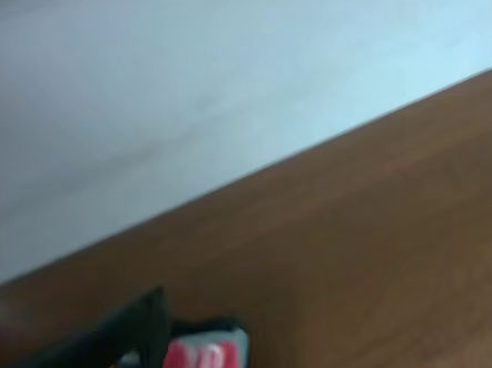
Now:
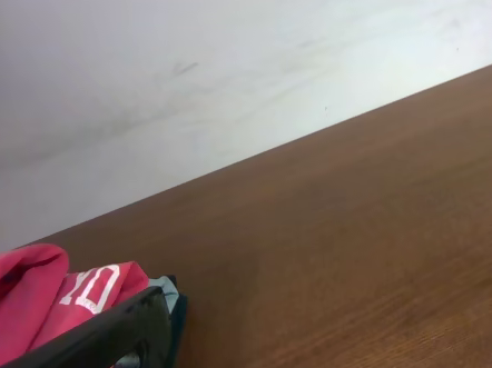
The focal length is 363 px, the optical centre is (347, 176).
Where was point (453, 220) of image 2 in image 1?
[454, 264]
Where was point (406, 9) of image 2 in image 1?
[413, 26]
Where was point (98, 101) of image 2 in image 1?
[122, 132]
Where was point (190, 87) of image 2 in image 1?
[208, 112]
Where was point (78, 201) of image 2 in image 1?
[110, 214]
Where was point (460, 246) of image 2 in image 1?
[459, 291]
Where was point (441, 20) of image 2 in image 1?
[445, 33]
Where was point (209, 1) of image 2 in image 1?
[224, 35]
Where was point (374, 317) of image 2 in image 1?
[397, 352]
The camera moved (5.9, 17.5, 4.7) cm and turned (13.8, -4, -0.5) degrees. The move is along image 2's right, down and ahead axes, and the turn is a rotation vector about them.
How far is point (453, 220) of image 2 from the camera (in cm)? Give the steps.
Match in image 1: (454, 264)
Lens distortion: small
Without the rotation = (454, 264) rotated by (-13.8, 4, 0.5) degrees = (493, 369)
Shift in y = 369 − 220 = 149 px
Pixels from centre = 369 − 176 = 193 px
Depth = (focal length × move down − pixels from centre × move ahead) / shift = (363 × 17.5 − 193 × 4.7) / 149 = (6352.5 − 907.1) / 149 = 5445.4 / 149 = 36.5 cm
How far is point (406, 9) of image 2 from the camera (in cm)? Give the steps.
Match in image 1: (413, 26)
Lens distortion: small
Without the rotation = (413, 26) rotated by (-13.8, 4, 0.5) degrees = (435, 120)
Shift in y = 120 − 9 = 111 px
Pixels from centre = 120 − 176 = -56 px
Depth = (focal length × move down − pixels from centre × move ahead) / shift = (363 × 17.5 − (-56) × 4.7) / 111 = (6352.5 − (-263.2)) / 111 = 6615.7 / 111 = 59.6 cm
